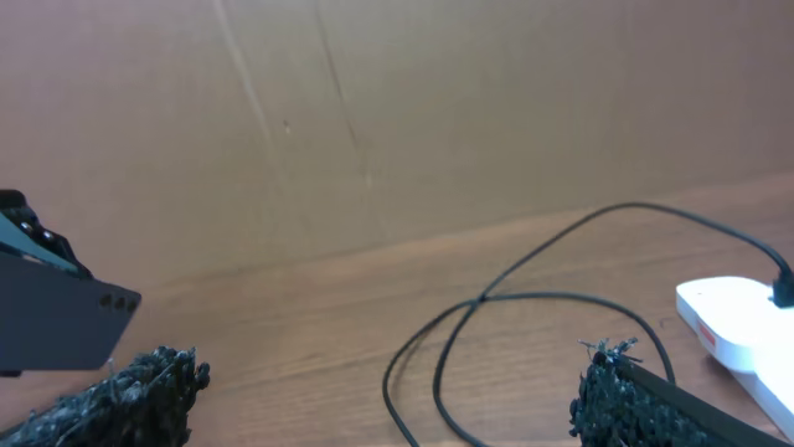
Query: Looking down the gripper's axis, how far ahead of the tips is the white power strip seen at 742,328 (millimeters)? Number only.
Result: 143
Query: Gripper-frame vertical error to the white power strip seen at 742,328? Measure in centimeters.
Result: down by 10.5
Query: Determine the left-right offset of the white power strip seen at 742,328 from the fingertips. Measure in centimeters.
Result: right by 23.3
